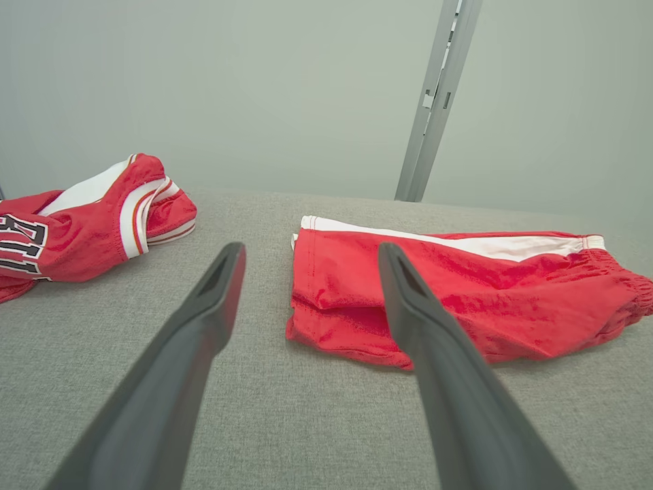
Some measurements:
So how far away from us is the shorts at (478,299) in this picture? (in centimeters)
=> 28.3 centimetres
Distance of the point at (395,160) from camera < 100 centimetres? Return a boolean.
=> True
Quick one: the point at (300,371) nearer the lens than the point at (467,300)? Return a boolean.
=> True
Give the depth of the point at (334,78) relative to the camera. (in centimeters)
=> 68.4 centimetres
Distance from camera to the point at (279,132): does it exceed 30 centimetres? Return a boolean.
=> True
